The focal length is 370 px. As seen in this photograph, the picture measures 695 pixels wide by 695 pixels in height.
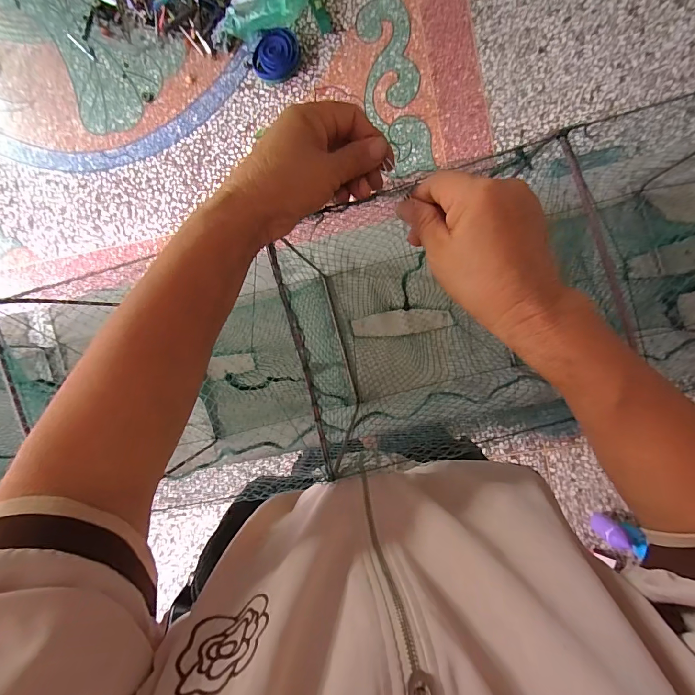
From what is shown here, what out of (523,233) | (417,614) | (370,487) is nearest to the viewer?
(417,614)

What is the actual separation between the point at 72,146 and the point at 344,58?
3.199ft

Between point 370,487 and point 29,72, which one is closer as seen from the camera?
point 370,487

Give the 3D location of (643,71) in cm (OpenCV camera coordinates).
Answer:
(86.2, -80.5, 108.6)

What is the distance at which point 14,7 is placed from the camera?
4.259 feet

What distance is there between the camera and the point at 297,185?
22.0cm

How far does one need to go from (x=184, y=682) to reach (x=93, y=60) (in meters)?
1.772

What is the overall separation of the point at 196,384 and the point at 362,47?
4.454 ft

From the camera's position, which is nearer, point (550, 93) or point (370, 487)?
point (370, 487)

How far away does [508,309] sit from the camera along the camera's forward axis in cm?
20.8

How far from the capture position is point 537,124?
112.8cm

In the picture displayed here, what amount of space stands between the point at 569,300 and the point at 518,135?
1182 millimetres

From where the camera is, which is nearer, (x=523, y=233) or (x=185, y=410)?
(x=523, y=233)

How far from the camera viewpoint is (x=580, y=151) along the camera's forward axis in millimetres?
1132

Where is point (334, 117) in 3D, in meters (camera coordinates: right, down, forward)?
(-0.009, -0.151, 0.244)

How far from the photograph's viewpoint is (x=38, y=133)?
1.294 meters

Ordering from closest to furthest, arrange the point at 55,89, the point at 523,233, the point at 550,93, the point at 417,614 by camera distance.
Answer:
the point at 417,614, the point at 523,233, the point at 550,93, the point at 55,89

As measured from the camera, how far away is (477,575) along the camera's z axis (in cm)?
20.6

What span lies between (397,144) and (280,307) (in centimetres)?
91.2

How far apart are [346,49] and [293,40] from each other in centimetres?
16.7

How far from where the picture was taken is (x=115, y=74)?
4.154ft

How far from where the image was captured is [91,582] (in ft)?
0.544

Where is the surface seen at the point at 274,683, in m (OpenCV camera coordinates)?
(-0.031, 0.142, 0.157)
